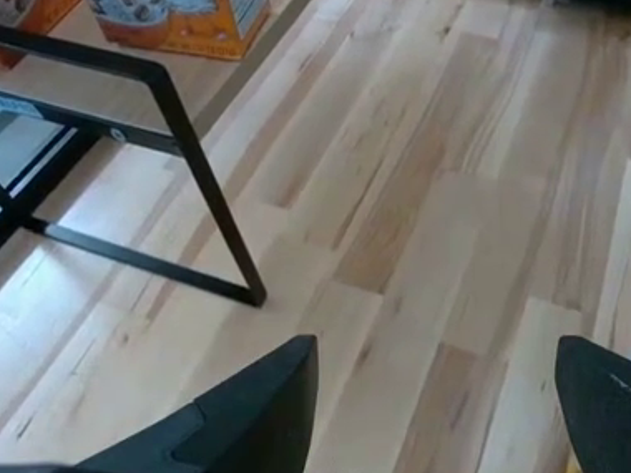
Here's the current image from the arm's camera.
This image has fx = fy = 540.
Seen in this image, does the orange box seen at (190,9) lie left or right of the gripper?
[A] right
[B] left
B
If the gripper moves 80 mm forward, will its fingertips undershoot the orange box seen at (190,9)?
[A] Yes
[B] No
A
